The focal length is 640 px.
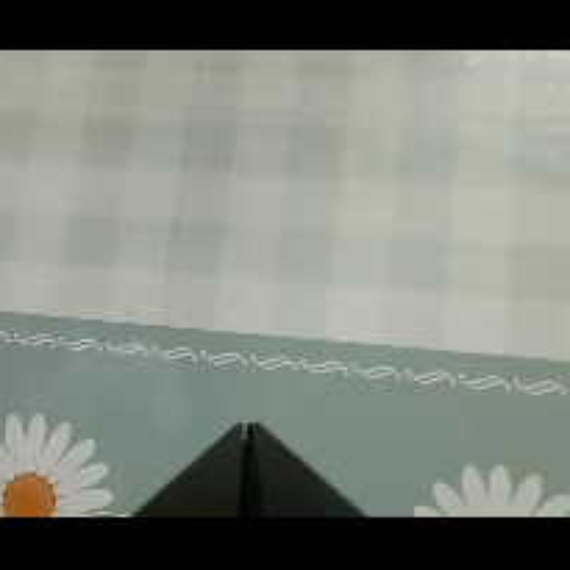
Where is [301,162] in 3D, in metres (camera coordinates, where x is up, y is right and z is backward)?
(0.091, 0.012, -0.483)

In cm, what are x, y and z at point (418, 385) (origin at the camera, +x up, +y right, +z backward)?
(-6.9, 9.2, -44.4)

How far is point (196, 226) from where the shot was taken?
0.477 meters

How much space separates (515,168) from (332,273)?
150 mm

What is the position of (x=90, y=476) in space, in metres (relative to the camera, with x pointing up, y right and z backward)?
(-0.135, -0.136, -0.433)

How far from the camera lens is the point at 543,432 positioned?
0.432 metres

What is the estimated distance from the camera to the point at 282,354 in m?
0.453

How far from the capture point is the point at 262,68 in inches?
19.68

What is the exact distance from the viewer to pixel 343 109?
49.0 cm

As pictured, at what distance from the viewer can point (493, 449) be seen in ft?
1.412

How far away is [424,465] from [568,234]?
0.189m

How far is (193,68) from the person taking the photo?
19.81 inches

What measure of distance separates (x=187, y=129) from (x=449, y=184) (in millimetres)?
200

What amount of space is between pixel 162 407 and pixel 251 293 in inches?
4.10

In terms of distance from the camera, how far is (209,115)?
49.4cm

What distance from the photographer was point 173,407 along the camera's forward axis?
44.6 centimetres

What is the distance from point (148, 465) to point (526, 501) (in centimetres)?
25.2

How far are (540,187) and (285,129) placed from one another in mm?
188
